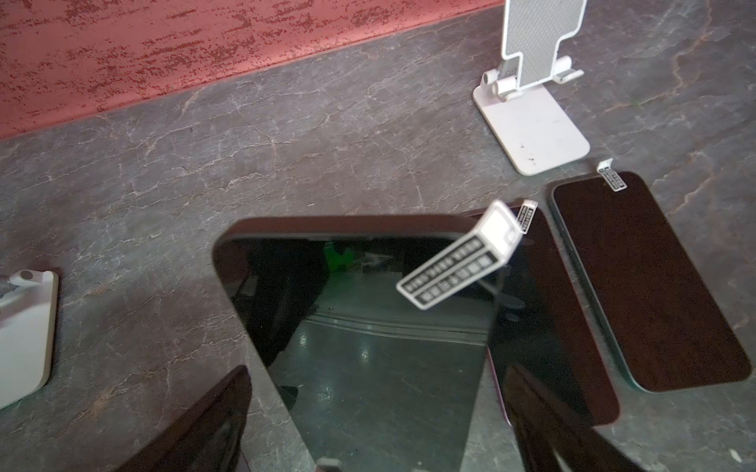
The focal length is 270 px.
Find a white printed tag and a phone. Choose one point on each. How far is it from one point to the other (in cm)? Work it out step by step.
White printed tag: at (478, 253), depth ≈ 5.5 cm
Phone: at (670, 336), depth ≈ 17.7 cm
Gap in the image plane ≈ 18.8 cm
Depth gap = 17.7 − 5.5 = 12.2 cm
Straight-line distance = √(gap in the image plane² + depth gap²) = √(18.8² + 12.2²) = 22.4 cm
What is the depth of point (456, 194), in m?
0.248
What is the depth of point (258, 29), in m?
0.347
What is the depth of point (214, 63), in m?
0.376
